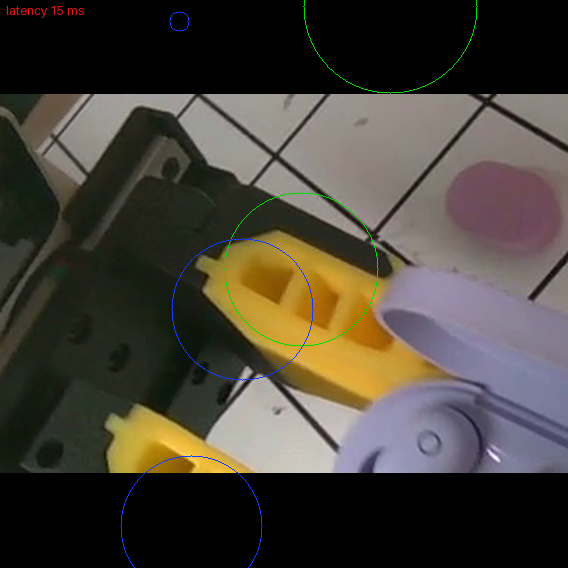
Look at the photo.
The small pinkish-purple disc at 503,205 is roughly 0.042 m across.
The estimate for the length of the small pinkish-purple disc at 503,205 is 0.061 m.
